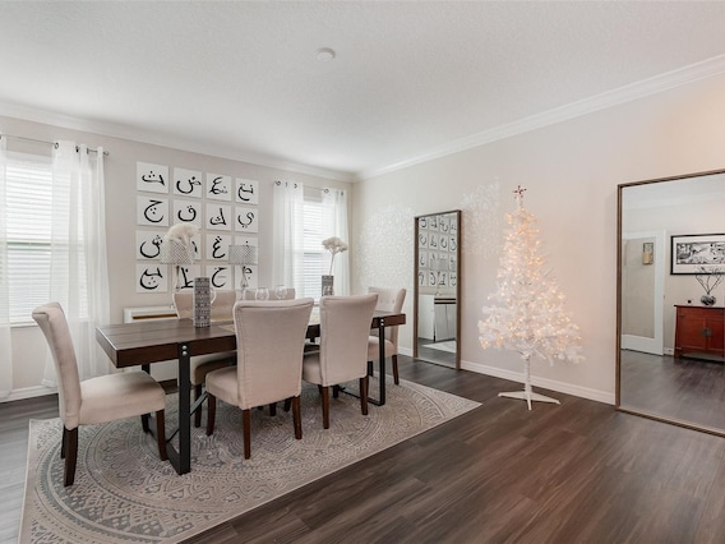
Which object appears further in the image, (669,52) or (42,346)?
(42,346)

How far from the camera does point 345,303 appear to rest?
2.72 m

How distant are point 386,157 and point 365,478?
4077 mm

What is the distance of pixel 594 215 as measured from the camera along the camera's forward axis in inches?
136

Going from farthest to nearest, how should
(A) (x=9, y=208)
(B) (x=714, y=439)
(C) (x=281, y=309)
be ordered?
(A) (x=9, y=208) → (B) (x=714, y=439) → (C) (x=281, y=309)

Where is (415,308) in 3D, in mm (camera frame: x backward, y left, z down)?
(-5028, -717, 499)

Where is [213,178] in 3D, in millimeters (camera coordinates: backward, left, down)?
(-4510, 1895, -1192)

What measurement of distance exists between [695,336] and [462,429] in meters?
1.95

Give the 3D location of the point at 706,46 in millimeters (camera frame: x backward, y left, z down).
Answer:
(-2651, -2388, -1570)

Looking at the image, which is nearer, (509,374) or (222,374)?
(222,374)

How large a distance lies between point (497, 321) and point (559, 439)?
46.5 inches

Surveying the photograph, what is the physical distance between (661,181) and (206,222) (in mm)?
4581

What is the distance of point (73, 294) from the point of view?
3468mm

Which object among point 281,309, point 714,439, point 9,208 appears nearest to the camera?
point 281,309

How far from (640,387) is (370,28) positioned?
3.53 meters

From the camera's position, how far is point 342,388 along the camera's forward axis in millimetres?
3655

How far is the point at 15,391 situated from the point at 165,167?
8.82ft

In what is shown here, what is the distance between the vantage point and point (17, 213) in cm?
328

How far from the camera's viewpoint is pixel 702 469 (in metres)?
2.31

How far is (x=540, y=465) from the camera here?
2.31m

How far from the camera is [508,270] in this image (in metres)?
3.57

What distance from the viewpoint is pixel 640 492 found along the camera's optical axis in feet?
6.77

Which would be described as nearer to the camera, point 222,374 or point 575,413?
point 222,374
